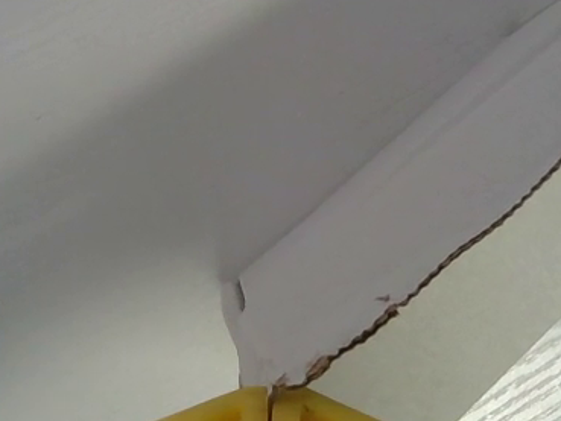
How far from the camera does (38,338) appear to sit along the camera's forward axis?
8.43 inches

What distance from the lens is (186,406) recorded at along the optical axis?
0.215m

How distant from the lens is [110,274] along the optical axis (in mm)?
217

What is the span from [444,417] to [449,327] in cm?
3.2

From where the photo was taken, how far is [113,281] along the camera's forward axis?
0.713 feet

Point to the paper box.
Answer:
[455, 180]

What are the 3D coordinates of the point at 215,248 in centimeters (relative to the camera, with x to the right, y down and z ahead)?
(-2.4, 1.4, 22.0)

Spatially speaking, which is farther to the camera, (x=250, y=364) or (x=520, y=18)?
(x=520, y=18)

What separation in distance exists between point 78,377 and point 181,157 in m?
0.088

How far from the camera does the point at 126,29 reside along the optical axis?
0.740 ft

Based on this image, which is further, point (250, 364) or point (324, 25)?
point (324, 25)

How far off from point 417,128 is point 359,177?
2.9 centimetres

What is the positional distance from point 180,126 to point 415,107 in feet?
0.295

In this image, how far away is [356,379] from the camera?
0.218 metres

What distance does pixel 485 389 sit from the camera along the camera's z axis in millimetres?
220

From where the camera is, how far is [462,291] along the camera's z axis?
223 millimetres

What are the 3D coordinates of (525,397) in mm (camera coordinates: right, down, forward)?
(89, 68, 220)
